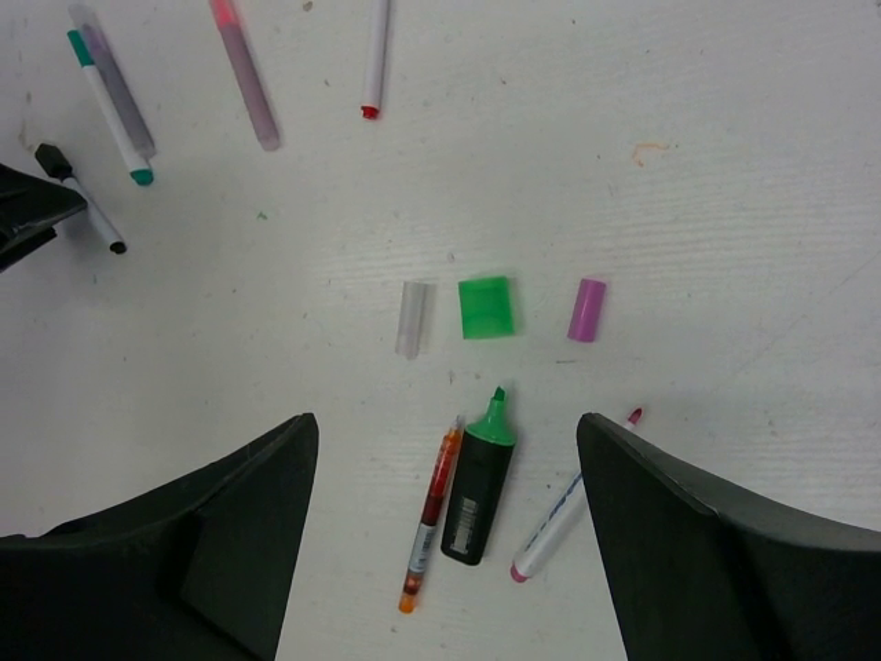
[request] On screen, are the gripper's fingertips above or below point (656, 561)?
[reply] above
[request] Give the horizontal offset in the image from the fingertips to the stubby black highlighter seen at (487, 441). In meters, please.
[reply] 0.020 meters to the right
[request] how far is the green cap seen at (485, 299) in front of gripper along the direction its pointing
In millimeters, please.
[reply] ~112 millimeters
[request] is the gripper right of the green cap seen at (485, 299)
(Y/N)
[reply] N
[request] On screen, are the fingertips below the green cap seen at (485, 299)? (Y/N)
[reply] Y
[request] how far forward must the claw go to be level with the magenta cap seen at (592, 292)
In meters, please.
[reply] ~0.103 meters
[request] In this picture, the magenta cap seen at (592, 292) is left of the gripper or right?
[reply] right
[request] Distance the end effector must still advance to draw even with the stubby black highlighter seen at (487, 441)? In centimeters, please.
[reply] ~5.6 centimeters
